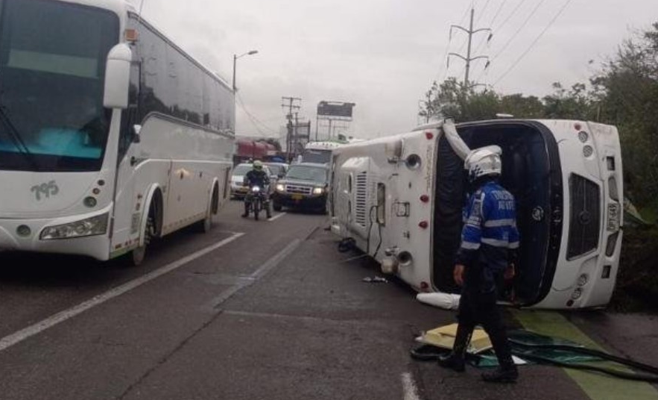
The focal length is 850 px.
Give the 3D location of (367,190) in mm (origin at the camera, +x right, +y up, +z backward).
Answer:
(581, 141, -12867)

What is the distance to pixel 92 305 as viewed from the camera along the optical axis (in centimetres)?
927

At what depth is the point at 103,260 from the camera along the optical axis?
10244 mm

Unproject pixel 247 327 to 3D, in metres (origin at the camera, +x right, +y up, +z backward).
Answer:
(-0.81, -1.29, -8.57)

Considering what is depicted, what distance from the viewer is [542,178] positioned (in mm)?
9616

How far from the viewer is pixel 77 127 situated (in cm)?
1005

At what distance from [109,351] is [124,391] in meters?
1.20

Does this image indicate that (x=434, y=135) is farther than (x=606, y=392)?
Yes

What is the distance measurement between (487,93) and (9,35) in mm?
36670

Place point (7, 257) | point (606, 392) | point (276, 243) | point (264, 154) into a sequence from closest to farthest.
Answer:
point (606, 392) → point (7, 257) → point (276, 243) → point (264, 154)

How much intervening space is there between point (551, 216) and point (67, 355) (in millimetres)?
5306

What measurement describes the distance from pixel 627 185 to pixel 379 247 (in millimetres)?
8271

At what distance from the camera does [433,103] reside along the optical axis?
167 ft

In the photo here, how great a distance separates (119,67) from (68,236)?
77.6 inches

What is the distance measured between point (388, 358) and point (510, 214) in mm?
1719

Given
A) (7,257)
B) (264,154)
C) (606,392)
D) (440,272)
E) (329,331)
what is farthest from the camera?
(264,154)

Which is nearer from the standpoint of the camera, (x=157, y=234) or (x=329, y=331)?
(x=329, y=331)

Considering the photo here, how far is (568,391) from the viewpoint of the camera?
6666 mm

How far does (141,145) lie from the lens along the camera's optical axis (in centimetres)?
1124

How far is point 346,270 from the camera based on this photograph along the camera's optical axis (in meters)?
13.6

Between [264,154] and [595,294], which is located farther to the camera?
[264,154]

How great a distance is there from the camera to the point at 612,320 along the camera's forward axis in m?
10.1

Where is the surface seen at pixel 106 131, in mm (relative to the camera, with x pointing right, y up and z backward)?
(-2583, 794, -10145)
